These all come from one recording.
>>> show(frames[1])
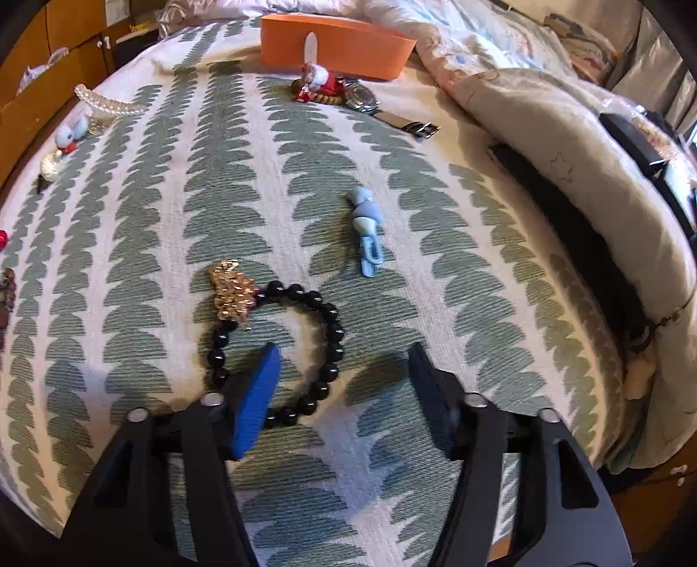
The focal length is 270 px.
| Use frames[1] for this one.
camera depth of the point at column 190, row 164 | 0.15 m. |
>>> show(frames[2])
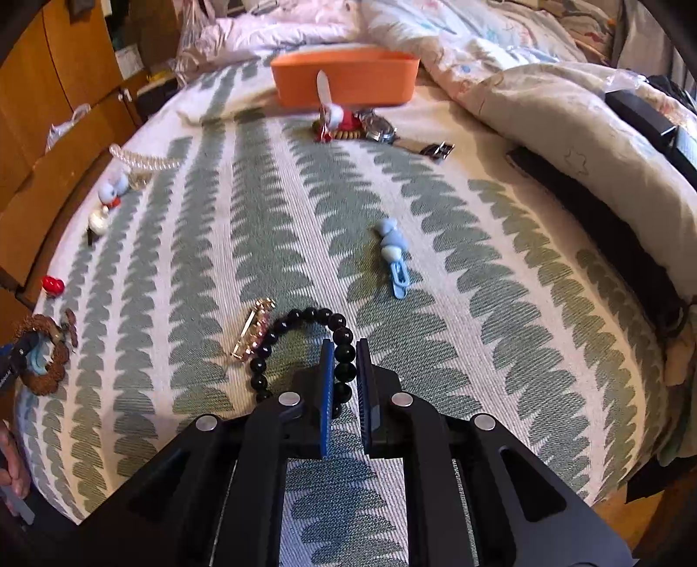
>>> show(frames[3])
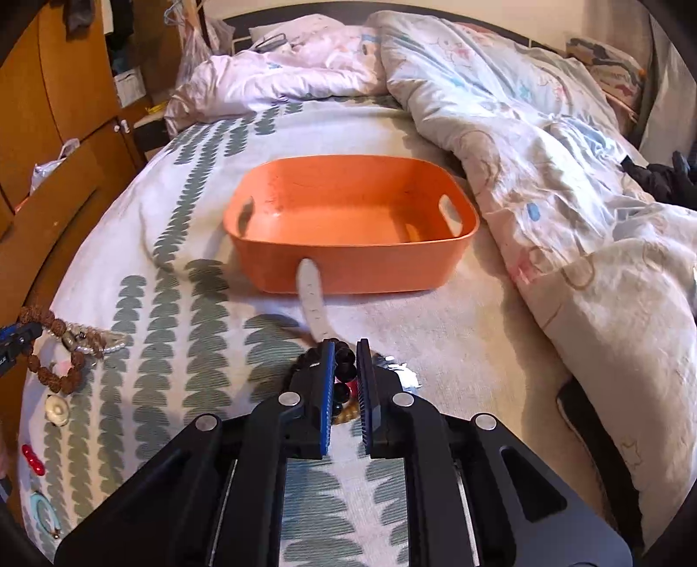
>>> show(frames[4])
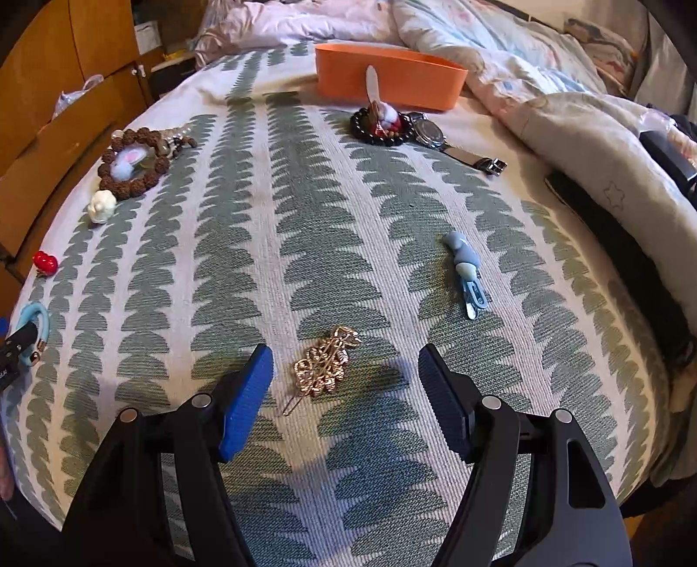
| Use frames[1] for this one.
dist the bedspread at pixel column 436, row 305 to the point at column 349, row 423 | 0.07 m. |
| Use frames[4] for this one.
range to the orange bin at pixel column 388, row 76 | 0.24 m. |
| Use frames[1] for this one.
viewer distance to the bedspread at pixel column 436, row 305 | 0.14 m. |
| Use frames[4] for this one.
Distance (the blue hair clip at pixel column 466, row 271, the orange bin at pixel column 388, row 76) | 0.26 m. |
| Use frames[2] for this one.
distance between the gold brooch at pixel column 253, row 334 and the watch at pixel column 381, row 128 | 0.23 m. |
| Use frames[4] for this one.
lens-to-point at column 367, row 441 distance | 0.11 m. |
